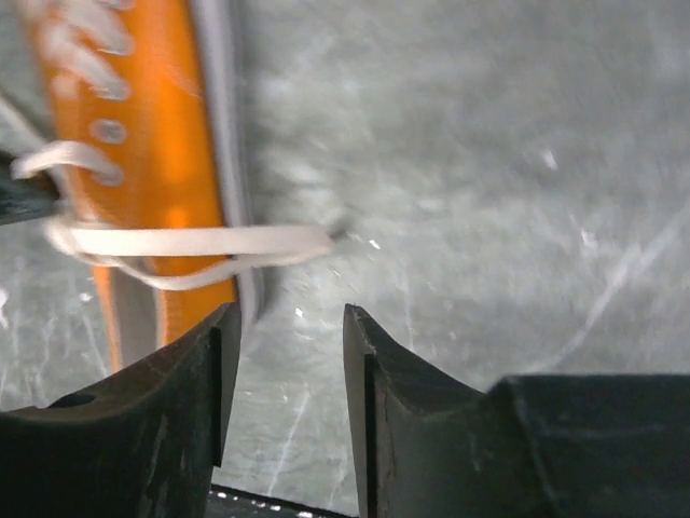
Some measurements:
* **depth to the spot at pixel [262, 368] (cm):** 26.3
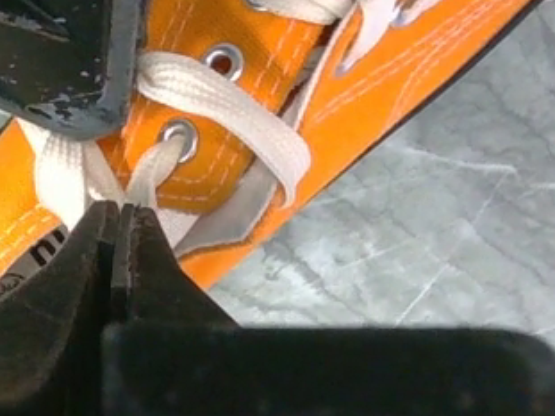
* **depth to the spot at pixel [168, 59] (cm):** 13.0
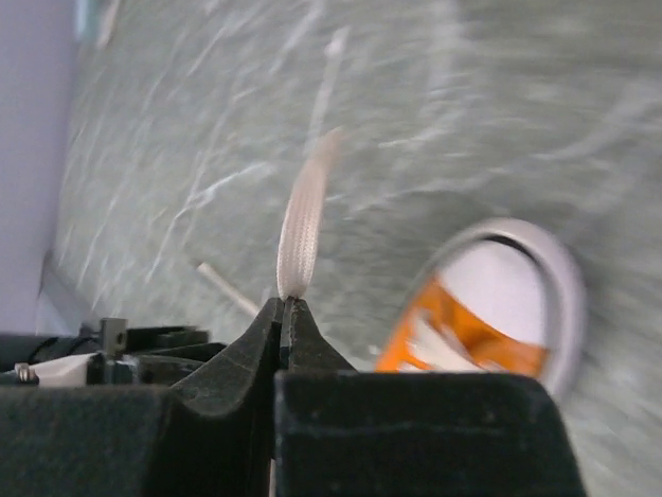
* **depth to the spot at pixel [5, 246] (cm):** 70.3
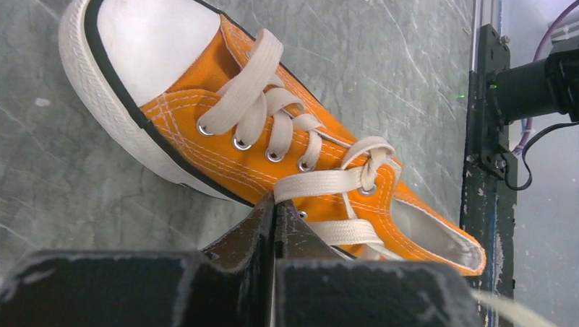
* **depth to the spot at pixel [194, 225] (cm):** 16.7
